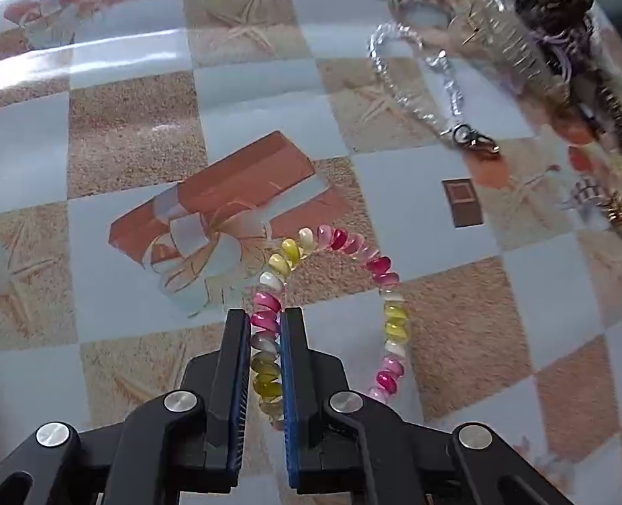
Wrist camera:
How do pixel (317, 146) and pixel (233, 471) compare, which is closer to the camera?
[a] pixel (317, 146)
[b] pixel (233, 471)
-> b
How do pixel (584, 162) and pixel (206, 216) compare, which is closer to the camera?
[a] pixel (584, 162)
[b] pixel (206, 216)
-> b
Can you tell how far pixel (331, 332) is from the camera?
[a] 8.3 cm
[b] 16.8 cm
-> b
